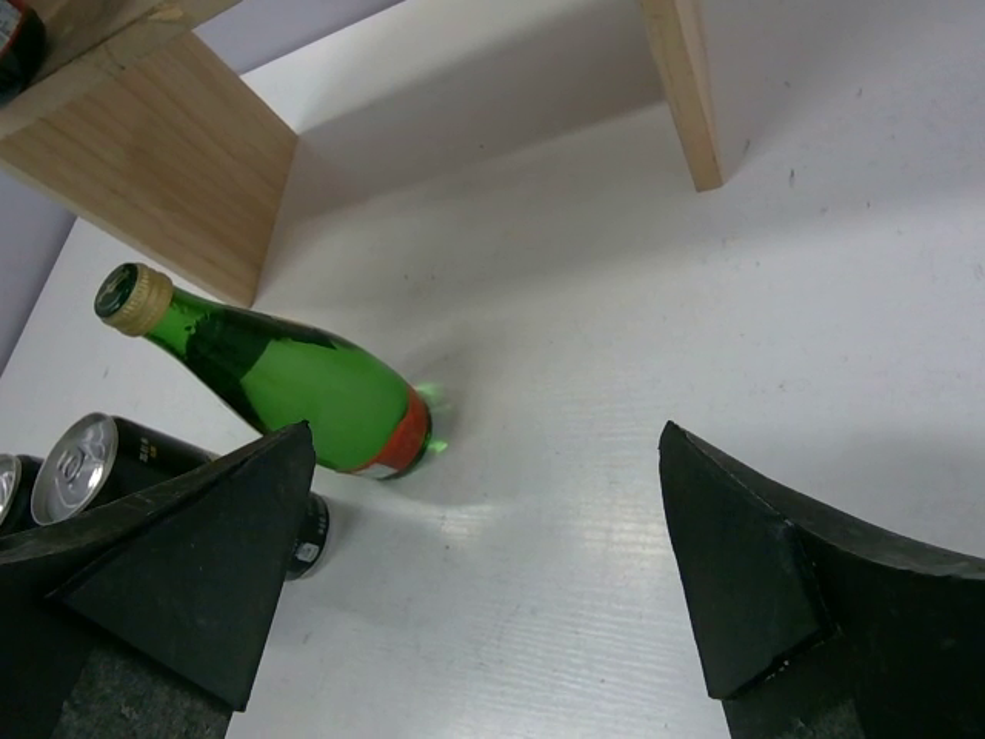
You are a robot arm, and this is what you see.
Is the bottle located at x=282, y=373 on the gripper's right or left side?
Left, that's it.
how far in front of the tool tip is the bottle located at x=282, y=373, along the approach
Close to 3.6 in.
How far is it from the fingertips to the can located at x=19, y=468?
About 11.0 in.
